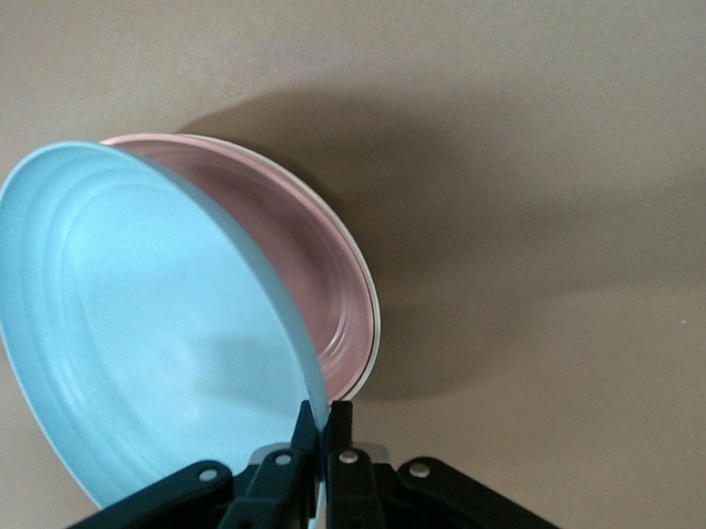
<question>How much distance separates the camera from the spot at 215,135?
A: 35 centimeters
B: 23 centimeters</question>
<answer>B</answer>
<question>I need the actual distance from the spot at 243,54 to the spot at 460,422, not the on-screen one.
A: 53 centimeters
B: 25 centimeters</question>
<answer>B</answer>
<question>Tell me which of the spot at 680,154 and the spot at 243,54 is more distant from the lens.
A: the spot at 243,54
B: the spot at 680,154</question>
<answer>A</answer>
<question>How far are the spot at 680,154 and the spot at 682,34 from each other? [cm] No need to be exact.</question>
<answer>5 centimeters</answer>
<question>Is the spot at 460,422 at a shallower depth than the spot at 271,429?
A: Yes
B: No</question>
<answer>B</answer>
